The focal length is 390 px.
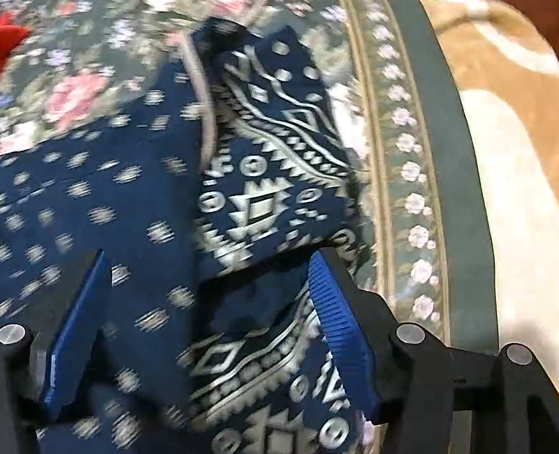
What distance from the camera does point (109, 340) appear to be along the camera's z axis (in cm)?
16.2

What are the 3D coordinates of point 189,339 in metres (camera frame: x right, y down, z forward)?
(-0.039, 0.052, 0.173)

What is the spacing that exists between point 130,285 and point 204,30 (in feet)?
0.499

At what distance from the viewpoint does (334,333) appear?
99 millimetres

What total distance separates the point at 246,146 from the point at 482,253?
142 millimetres

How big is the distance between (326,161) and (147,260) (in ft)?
0.345

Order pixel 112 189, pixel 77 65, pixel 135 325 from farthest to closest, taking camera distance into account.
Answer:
pixel 77 65
pixel 112 189
pixel 135 325

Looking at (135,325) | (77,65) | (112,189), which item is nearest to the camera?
(135,325)

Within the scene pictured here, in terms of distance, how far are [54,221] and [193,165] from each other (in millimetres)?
86

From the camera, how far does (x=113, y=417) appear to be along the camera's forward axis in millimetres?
142

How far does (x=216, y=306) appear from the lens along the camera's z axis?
19.7 cm

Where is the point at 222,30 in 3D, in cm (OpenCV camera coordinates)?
(-3.2, -11.9, 21.8)

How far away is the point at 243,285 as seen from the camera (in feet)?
0.653

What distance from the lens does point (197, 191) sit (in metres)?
0.202

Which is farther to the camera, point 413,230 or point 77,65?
point 77,65

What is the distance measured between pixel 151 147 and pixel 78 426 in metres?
0.147

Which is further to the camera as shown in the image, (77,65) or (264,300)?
(77,65)

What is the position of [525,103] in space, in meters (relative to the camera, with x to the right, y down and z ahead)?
(0.161, -0.068, 0.207)

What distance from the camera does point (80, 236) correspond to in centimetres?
18.7

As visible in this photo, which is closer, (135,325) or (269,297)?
(135,325)

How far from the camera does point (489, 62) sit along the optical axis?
0.219m

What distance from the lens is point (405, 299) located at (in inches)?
7.57

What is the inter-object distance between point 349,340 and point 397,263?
119 mm
